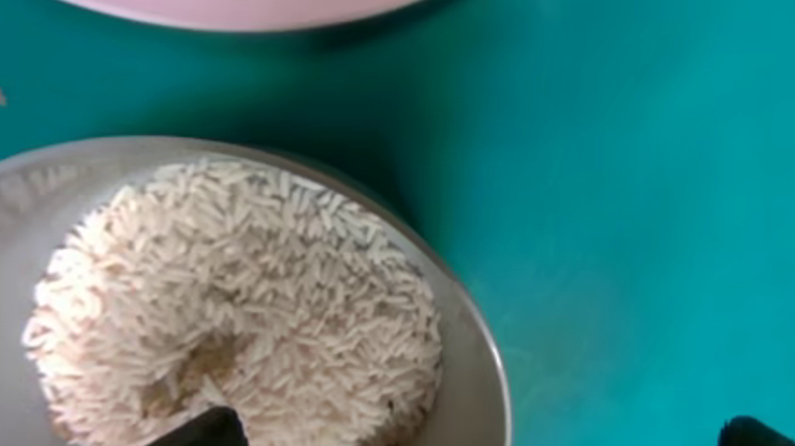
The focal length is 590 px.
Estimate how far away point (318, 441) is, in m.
0.15
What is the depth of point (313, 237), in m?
0.14
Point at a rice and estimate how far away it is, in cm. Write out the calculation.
Pixel: (232, 293)
Edge pixels: (35, 295), (440, 350)
Span in pixels = √((440 − 35)² + (350 − 295)²) = 409 px
Actual span ≈ 9.2 cm
Depth = focal length × actual span / span in pixels = 590 × 9.2 / 409 = 13.3 cm
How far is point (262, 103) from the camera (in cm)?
13.6
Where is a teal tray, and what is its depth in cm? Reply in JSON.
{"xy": [656, 123], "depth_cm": 15.0}
